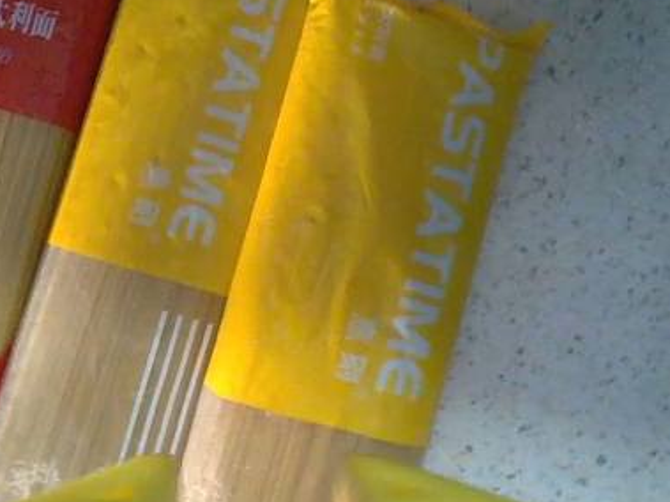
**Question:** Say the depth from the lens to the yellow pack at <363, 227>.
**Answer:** The camera is separated from the yellow pack at <363, 227> by 23.5 centimeters.

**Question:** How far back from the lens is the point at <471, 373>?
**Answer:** The point at <471, 373> sits 26.3 centimeters from the camera.

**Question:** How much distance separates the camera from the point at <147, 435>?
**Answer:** The camera sees the point at <147, 435> at a depth of 23.8 centimeters.

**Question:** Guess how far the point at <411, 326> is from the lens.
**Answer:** The point at <411, 326> has a depth from the camera of 23.9 centimeters.

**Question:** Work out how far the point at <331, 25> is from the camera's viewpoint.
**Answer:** From the lens, the point at <331, 25> is about 23.7 centimeters away.

